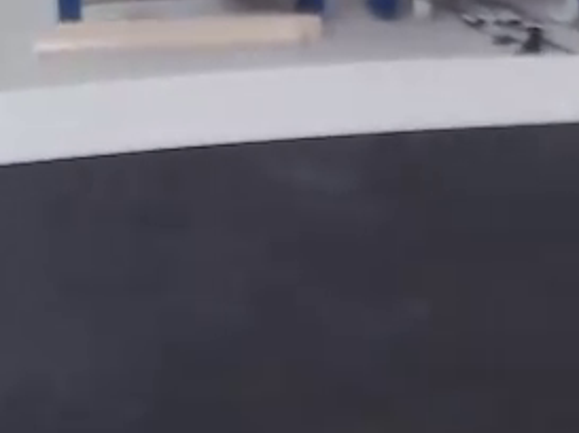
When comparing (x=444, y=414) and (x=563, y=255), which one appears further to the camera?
(x=563, y=255)

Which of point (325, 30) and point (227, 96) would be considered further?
point (325, 30)

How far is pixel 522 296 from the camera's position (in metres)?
0.704

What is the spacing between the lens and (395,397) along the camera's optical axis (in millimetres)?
615

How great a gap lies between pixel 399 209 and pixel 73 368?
0.267 metres

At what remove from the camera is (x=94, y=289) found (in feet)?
2.281

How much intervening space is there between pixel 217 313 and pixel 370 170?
20.9 cm

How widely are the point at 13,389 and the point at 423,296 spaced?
0.818 ft

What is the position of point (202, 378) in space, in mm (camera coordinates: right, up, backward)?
(-47, -87, -624)

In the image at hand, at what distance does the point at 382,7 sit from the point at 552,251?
8.233ft

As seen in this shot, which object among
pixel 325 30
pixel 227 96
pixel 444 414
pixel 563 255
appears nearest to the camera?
pixel 444 414

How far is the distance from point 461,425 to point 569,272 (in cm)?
17.5

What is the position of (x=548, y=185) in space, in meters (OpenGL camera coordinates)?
(0.186, 0.024, -0.829)

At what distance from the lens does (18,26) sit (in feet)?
10.310

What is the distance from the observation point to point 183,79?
97.9 centimetres

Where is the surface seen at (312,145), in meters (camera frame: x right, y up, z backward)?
(0.017, 0.053, -0.870)

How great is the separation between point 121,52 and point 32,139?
2116 mm

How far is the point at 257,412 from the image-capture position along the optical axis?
1.975 feet

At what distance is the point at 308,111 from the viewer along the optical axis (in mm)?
931

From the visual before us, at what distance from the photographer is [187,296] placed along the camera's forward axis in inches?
27.26

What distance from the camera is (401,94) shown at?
968 mm

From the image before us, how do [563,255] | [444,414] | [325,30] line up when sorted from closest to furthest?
[444,414]
[563,255]
[325,30]

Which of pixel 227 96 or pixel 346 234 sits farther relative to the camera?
pixel 227 96
